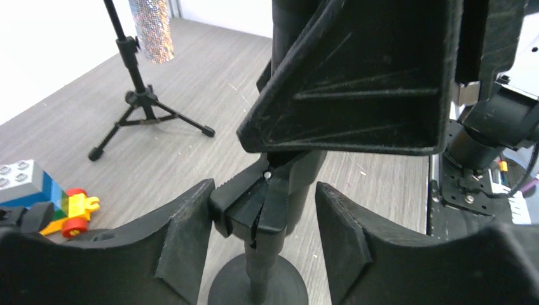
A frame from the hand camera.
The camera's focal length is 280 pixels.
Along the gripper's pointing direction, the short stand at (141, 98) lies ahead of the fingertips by 10.1 in.
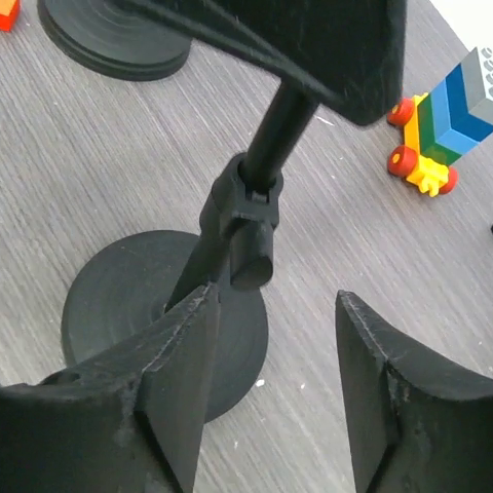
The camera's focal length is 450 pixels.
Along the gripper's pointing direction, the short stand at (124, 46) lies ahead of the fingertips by 8.9 in.
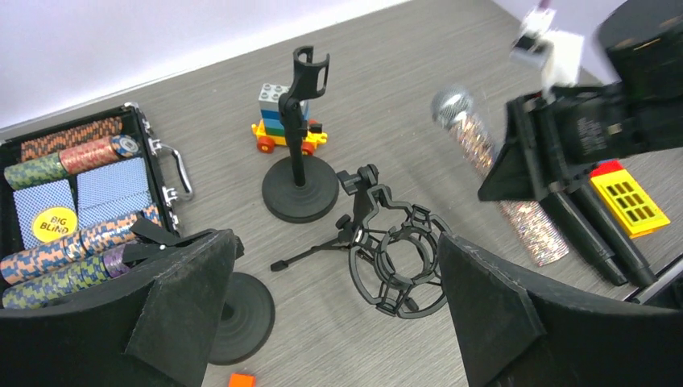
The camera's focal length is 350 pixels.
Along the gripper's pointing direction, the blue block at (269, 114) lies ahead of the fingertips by 12.8 in.
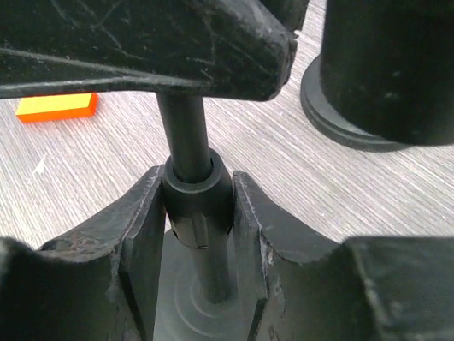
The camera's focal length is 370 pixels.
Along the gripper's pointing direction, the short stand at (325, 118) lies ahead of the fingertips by 4.4 in.
